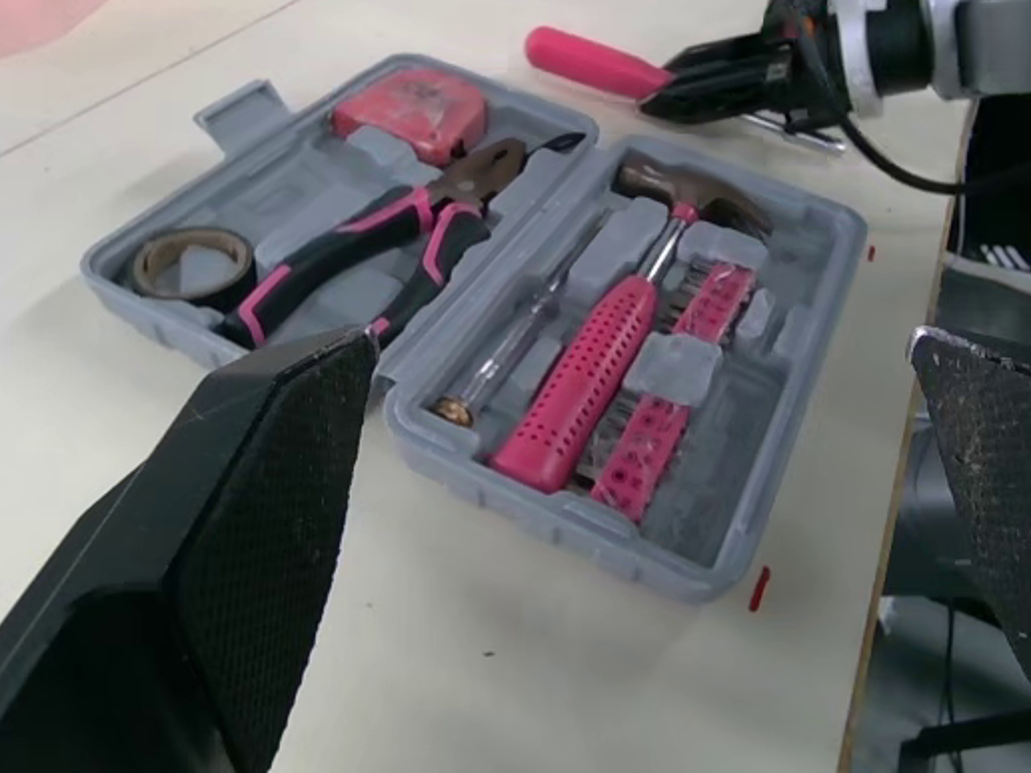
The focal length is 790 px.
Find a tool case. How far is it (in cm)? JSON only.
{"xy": [288, 178], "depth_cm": 33.1}
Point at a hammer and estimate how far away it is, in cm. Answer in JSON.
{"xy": [542, 452], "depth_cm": 23.8}
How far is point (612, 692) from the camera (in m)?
0.206
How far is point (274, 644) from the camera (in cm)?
7.1
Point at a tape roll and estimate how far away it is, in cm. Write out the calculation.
Location: (160, 252)
Edges: (136, 253), (254, 277)
Apparent span = sqrt((254 - 136)^2 + (277 - 253)^2) = 120 px
Physical span: about 4.3 cm
Depth = focal length * physical span / apparent span = 790 * 4.3 / 120 = 28.3 cm
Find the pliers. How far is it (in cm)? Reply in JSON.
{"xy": [444, 208], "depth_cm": 32.9}
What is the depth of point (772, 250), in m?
0.331
